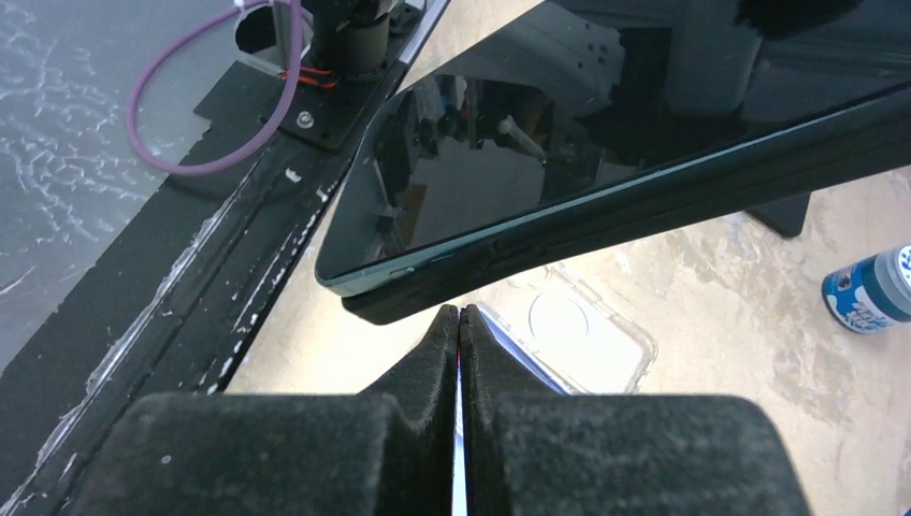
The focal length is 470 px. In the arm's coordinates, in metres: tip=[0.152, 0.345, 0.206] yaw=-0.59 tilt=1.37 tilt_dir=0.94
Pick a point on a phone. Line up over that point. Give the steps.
Phone: at (611, 126)
Going straight down, the gripper lands at: (459, 313)
Offset right in the image: about 0.007 m
Offset up in the image: about 0.001 m
Image right, in the arm's axes = (cos(yaw), sin(yaw)) = (cos(-0.59), sin(-0.59)) = (0.831, -0.556)
Image up, in the arm's axes = (-sin(yaw), cos(yaw)) = (0.556, 0.831)
Move = offset right * image right + offset up * image up = 0.007 * (0.831, -0.556) + 0.001 * (0.556, 0.831) = (0.006, -0.003) m
New position = tip + move = (0.152, 0.345) + (0.006, -0.003) = (0.158, 0.342) m
Distance to move = sqrt(0.006^2 + (-0.003)^2) = 0.007 m
Lined up already (within 0.02 m)? 0.007 < 0.02, so yes
